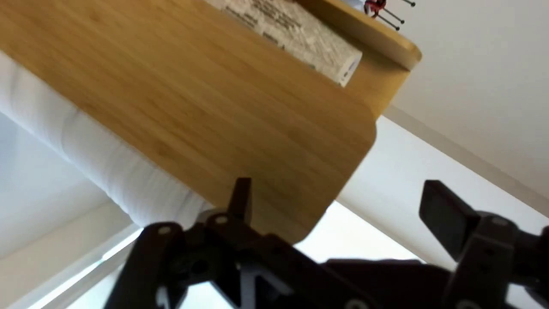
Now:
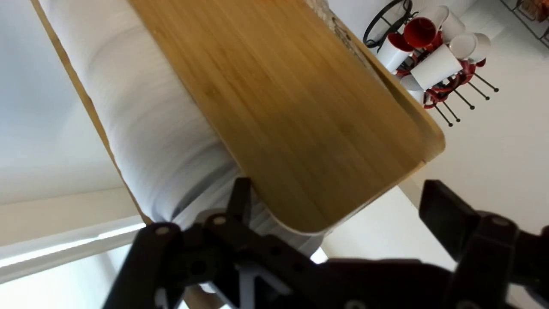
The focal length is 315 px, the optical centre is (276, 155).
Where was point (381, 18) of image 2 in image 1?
out of view
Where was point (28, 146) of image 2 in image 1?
out of view
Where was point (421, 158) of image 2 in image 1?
moved
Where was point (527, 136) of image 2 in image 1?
[467, 16]
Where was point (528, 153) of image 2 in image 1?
[473, 32]
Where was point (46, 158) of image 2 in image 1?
[15, 203]
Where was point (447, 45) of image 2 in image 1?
out of view
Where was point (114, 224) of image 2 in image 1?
[114, 240]
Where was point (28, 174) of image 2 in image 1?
[3, 225]
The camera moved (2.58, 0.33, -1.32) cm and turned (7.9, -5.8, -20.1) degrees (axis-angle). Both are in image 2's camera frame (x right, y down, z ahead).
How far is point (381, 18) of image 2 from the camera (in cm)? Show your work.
Match in image 1: out of view, so can't triangulate
Estimated depth: about 98.4 cm
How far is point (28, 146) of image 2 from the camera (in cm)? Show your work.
Match in image 1: out of view, so can't triangulate
Estimated depth: about 60.8 cm
